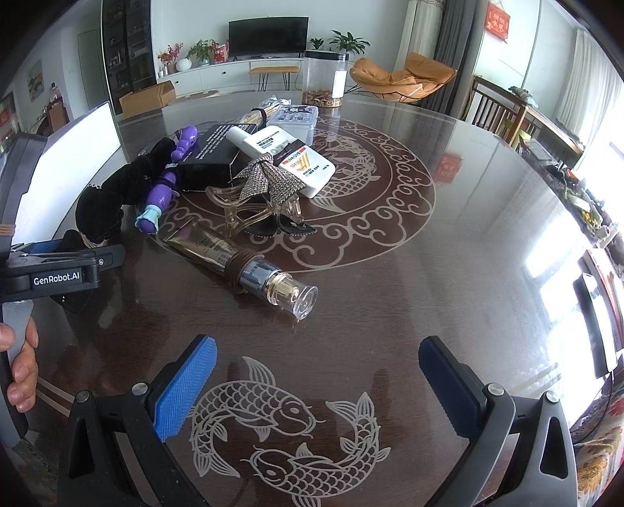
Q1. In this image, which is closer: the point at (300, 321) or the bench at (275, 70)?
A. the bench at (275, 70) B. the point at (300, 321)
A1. B. the point at (300, 321)

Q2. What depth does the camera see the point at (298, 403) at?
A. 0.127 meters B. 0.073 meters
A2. A. 0.127 meters

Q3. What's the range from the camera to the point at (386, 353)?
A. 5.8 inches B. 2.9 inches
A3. A. 5.8 inches

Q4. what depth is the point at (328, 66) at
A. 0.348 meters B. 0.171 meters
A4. A. 0.348 meters

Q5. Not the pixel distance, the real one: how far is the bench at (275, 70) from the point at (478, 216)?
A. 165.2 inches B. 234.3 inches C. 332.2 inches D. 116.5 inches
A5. D. 116.5 inches

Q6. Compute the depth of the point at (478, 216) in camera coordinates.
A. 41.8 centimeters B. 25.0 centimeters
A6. B. 25.0 centimeters

